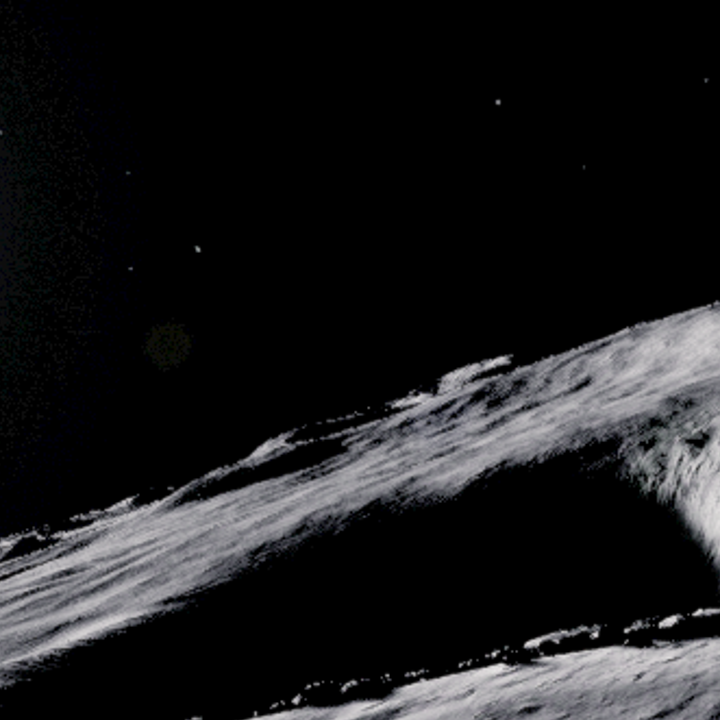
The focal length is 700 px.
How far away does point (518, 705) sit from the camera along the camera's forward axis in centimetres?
1609

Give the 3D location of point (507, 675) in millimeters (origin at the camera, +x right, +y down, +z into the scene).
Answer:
(3761, 8441, 18846)

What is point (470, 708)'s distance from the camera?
16.6 m

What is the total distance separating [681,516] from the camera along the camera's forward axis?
266 ft

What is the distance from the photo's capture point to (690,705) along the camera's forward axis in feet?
47.4

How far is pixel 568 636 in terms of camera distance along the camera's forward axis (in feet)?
68.9

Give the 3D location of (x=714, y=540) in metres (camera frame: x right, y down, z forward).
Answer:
(35.26, 18.63, 74.92)

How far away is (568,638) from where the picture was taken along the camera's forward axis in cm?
2094

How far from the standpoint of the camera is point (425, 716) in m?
16.8

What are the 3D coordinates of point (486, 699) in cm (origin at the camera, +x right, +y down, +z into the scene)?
(288, 819, 1694)

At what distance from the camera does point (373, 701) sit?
1978 centimetres

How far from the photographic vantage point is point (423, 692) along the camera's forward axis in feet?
63.1
